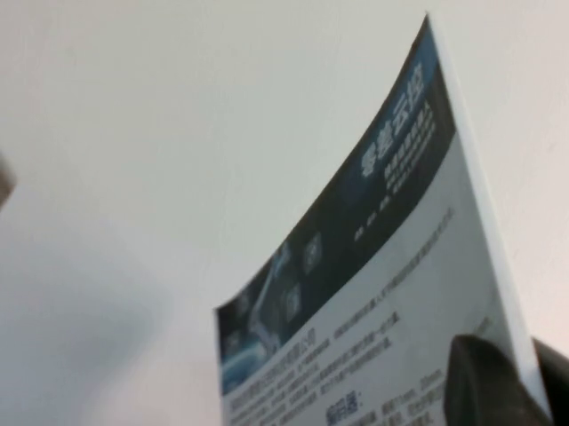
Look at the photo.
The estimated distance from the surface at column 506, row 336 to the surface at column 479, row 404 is 1 inch.
